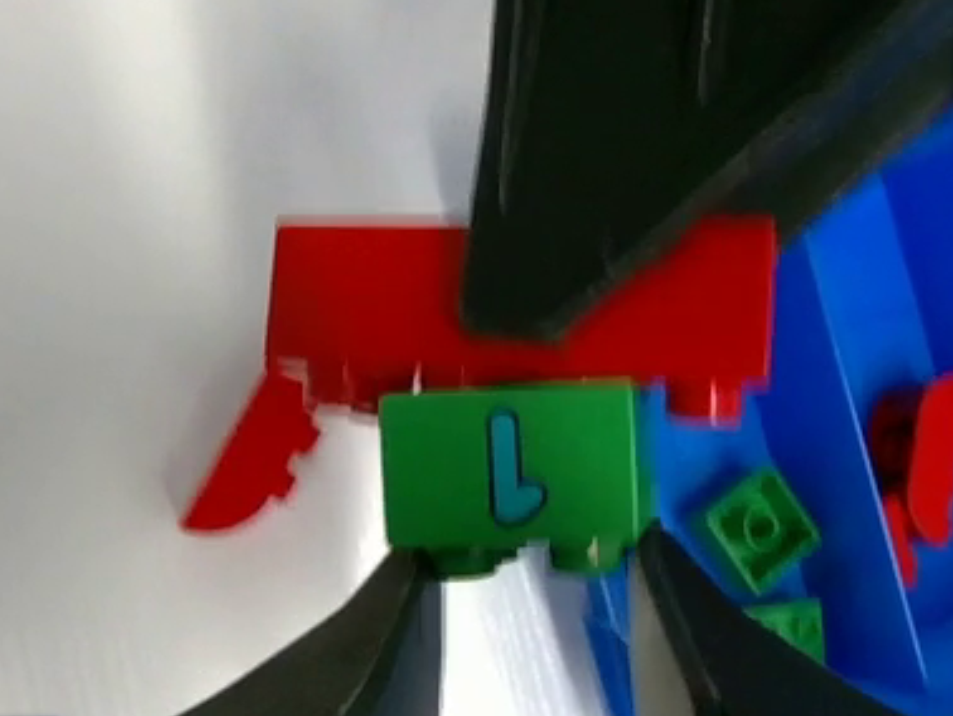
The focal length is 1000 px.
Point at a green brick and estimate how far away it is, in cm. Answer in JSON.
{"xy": [492, 470], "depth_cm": 12.0}
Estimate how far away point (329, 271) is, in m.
0.12
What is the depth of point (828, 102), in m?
0.11
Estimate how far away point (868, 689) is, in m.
0.33
